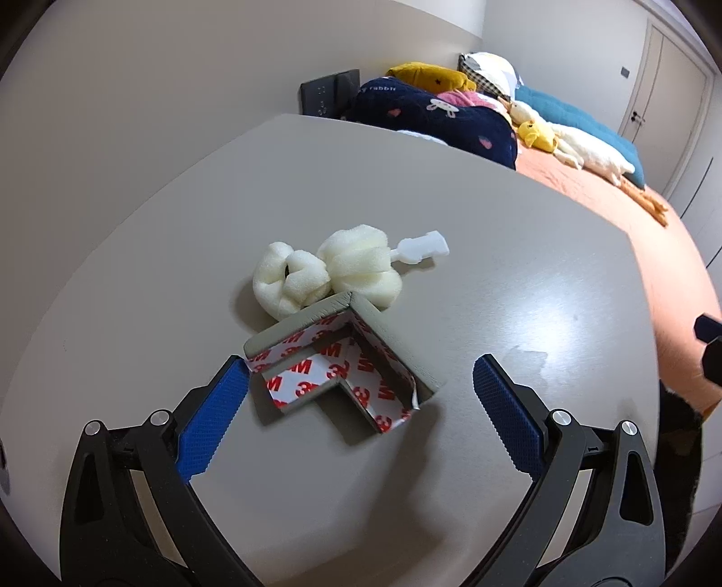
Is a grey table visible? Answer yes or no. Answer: yes
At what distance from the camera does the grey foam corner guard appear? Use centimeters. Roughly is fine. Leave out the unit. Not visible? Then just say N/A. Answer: 11
